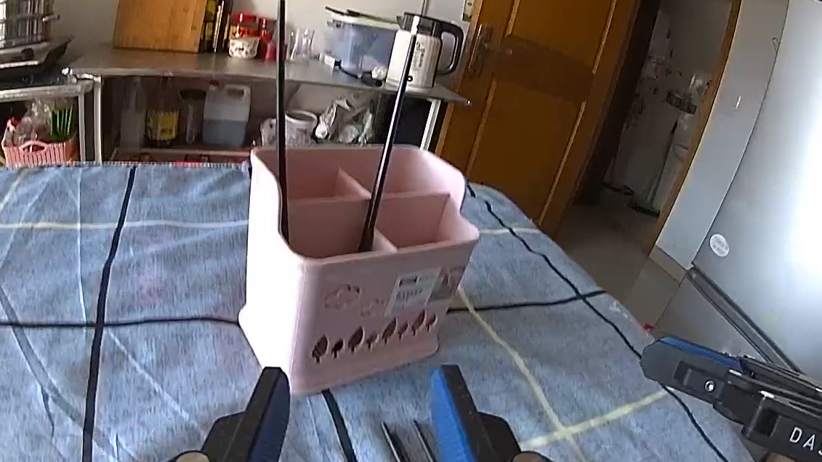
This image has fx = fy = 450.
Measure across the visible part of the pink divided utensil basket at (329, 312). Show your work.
Real size ≈ 17.1 cm
Opposite edges: (359, 147), (359, 378)
Apparent size = 378 - 147 = 231 px
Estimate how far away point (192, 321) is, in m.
0.323
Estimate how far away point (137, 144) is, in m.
1.339
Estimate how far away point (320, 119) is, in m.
1.573
